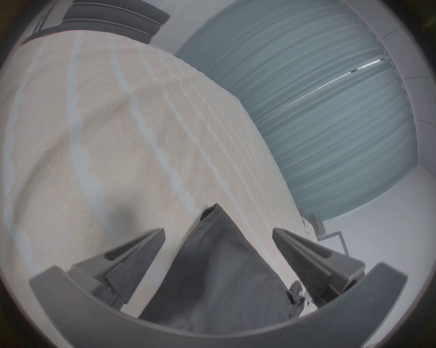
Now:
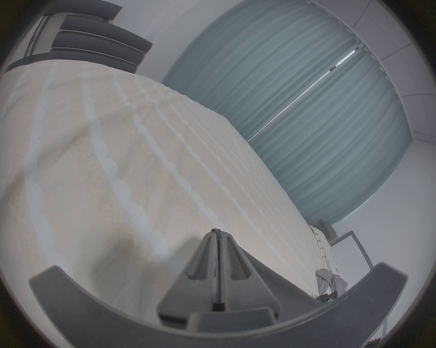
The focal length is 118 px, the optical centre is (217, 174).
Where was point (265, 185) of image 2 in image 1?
[268, 170]
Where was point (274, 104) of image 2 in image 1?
[289, 93]
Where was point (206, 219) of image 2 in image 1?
[221, 188]
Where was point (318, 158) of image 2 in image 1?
[322, 155]
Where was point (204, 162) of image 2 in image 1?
[220, 141]
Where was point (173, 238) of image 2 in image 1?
[198, 197]
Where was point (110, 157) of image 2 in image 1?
[149, 127]
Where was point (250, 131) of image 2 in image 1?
[261, 115]
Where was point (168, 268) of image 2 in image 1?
[194, 219]
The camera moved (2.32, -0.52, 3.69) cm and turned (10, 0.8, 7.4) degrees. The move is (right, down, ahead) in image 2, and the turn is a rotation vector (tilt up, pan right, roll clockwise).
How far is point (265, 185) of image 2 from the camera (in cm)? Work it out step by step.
In image 1: (268, 170)
Lens distortion: small
Without the rotation = (268, 170) rotated by (-10, -0.8, -7.4) degrees = (267, 184)
Parallax in x = 267 − 265 = 2 px, too small to triangulate
Depth ≈ 52.7 cm
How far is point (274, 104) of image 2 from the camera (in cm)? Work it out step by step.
In image 1: (289, 93)
Lens distortion: too large to triangulate
Depth ≈ 108.8 cm
